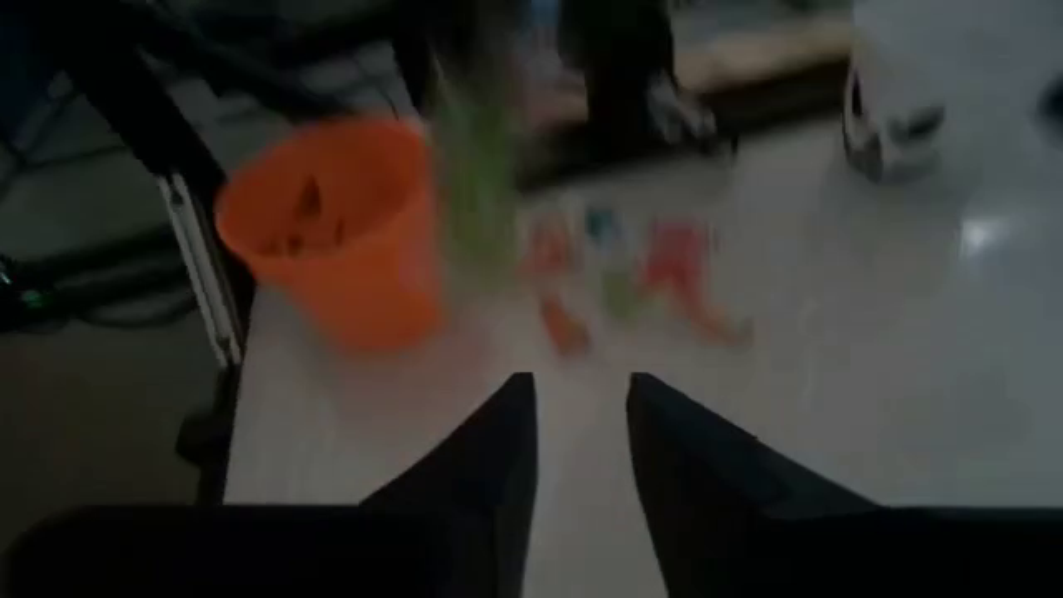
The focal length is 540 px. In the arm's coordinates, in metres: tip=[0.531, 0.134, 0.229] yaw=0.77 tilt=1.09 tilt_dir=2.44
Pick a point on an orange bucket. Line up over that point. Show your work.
Orange bucket: pixel (339, 225)
Going straight down, the gripper lands: below the picture
Error right in the picture ≈ -0.204 m
Error up in the picture ≈ 0.275 m
Picture right, in the arm's axes = (cos(yaw), sin(yaw)) = (cos(0.77), sin(0.77)) = (0.718, 0.696)
Picture up, in the arm's axes = (-sin(yaw), cos(yaw)) = (-0.696, 0.718)
Move = error right · picture right + error up · picture up = -0.204 · (0.718, 0.696) + 0.275 · (-0.696, 0.718) = (-0.338, 0.055) m
New position = tip + move = (0.531, 0.134) + (-0.338, 0.055) = (0.193, 0.189) m
Distance to move = √((-0.338)² + 0.055²) = 0.342 m
Lined up to begin with (within 0.02 m)? 0.342 ≥ 0.02, so no
